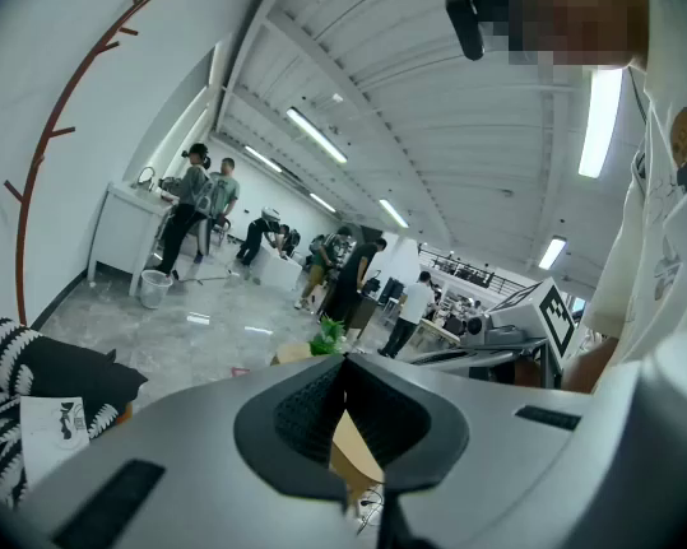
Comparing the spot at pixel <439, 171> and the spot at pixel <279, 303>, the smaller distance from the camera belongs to the spot at pixel <439, 171>.
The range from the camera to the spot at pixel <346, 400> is 10 centimeters.
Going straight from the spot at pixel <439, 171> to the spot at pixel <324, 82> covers 205 centimeters.
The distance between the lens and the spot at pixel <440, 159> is 225 centimeters.
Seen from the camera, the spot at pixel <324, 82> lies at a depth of 175 centimeters.
